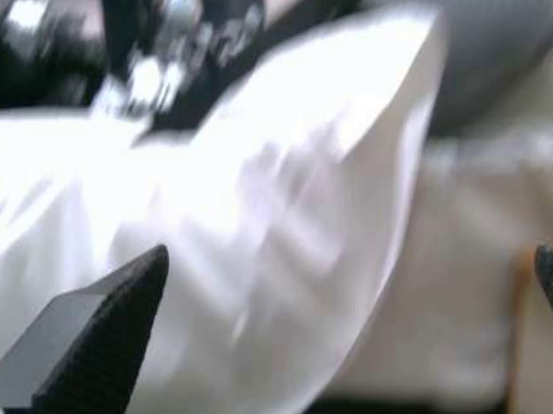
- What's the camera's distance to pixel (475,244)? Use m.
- 0.441 meters.
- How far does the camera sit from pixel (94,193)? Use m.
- 0.377 meters.
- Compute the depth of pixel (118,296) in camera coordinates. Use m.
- 0.097 meters.
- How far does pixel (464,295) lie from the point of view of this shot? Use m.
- 0.449 meters.
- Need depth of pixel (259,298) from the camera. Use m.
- 0.359 meters.
